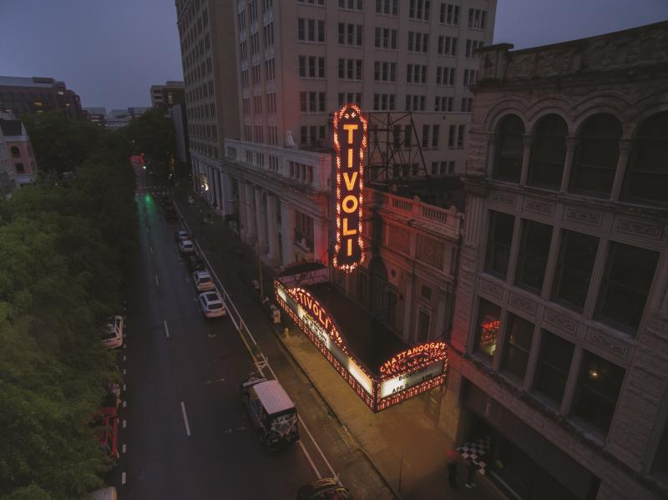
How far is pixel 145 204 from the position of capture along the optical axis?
258 feet

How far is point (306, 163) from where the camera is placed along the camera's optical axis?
3178 cm

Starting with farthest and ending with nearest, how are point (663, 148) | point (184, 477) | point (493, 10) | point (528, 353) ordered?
point (493, 10) → point (184, 477) → point (528, 353) → point (663, 148)

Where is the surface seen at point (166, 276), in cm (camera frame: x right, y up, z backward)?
(-1814, -290, -4206)

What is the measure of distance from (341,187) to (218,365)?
15.3 metres

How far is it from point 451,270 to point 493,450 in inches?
339

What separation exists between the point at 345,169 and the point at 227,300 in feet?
68.8

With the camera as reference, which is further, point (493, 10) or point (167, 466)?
point (493, 10)

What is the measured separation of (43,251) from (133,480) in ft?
36.8

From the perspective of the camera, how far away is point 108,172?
43.6 metres

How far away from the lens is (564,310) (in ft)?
44.0

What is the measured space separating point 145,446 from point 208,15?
2363 inches

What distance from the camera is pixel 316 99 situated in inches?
1516

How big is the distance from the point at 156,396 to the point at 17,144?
6208cm

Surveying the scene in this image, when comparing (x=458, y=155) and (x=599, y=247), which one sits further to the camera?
(x=458, y=155)

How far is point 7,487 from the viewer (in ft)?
29.2

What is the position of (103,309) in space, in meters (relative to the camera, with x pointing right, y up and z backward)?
(-11.86, -3.04, -19.94)

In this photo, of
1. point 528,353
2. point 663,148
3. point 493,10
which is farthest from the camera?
point 493,10

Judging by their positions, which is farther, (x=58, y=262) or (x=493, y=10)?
(x=493, y=10)

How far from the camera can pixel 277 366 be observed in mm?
26625

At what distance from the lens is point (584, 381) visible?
13438 mm

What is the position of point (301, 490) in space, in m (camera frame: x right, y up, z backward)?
(-1.38, -10.10, -16.30)

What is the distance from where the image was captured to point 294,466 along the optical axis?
18.9m
